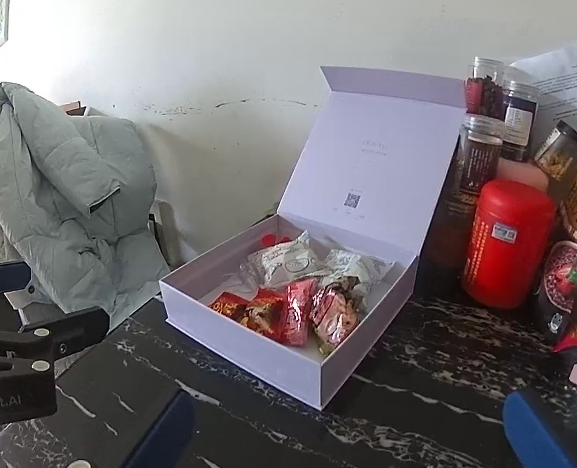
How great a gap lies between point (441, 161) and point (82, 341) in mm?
453

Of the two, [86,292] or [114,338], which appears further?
[86,292]

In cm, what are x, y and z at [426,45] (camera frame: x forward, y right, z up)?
(54.9, 22.0, 33.1)

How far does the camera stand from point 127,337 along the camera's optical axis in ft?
1.34

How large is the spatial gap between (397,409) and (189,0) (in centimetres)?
92.5

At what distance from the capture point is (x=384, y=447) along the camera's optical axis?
0.889ft

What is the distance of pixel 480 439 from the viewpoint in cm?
26.2

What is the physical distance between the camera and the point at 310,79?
690 millimetres

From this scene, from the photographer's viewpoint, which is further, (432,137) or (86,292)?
(86,292)

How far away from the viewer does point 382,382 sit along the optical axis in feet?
1.11

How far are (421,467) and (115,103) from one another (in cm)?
116.4

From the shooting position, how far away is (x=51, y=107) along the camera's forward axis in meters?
0.79

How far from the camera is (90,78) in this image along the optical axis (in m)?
1.03

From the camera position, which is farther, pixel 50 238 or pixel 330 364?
pixel 50 238

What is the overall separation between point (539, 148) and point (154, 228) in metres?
1.01

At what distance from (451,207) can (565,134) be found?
0.21 metres

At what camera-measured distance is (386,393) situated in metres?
0.33

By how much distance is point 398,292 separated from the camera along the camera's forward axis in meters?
0.41

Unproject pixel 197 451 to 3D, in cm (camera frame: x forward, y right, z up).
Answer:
(27.5, -8.6, -18.2)

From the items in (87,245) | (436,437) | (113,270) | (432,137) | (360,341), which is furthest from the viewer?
(113,270)

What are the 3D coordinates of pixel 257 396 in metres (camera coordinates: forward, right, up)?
(0.330, -0.033, -0.153)

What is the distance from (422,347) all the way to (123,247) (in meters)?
0.84

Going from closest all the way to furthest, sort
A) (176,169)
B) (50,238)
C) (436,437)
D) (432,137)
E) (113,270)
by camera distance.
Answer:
(436,437), (432,137), (50,238), (113,270), (176,169)
